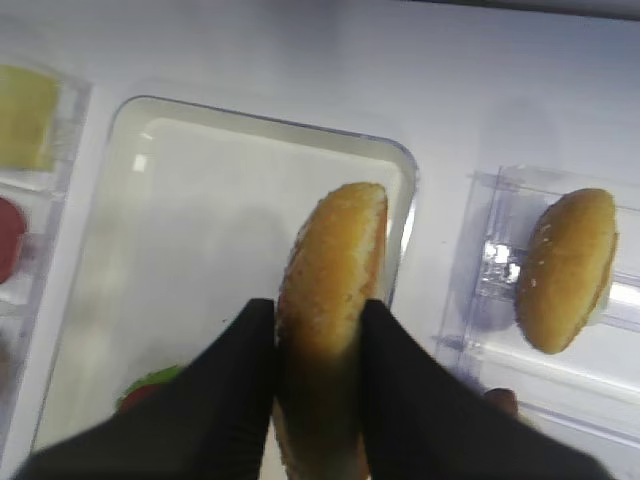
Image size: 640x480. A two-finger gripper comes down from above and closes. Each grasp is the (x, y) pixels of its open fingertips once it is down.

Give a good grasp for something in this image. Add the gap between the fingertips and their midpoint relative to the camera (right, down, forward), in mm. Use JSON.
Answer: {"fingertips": [[507, 250], [618, 287]], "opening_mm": 57, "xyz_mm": [128, 23, 264]}

